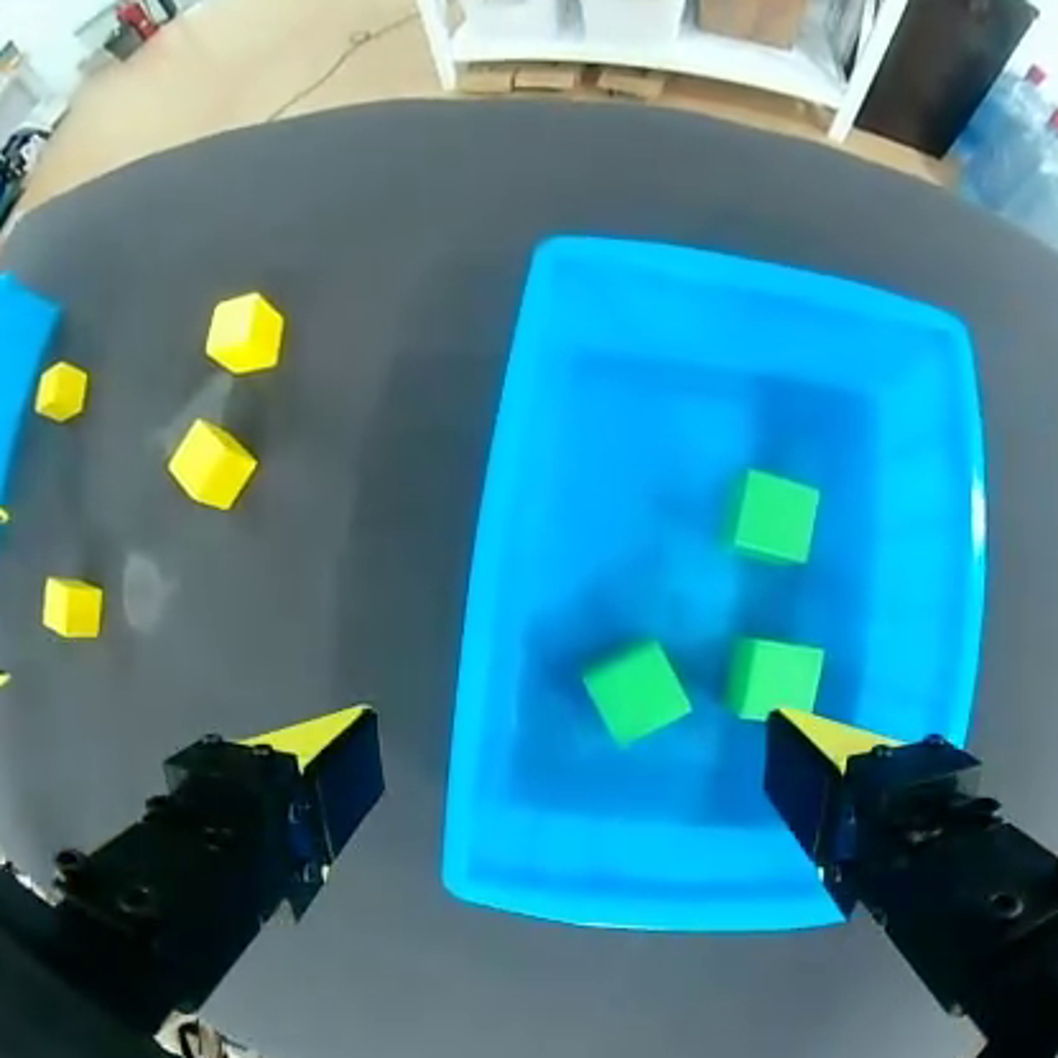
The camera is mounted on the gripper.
> How wide does the hand have to open to take the green cube at pixel (636, 692)? In cm, please. Round it.
about 3 cm
> how far away is the yellow cube at pixel (210, 462) from the camera in this shot
In cm, please. Round it.
about 21 cm
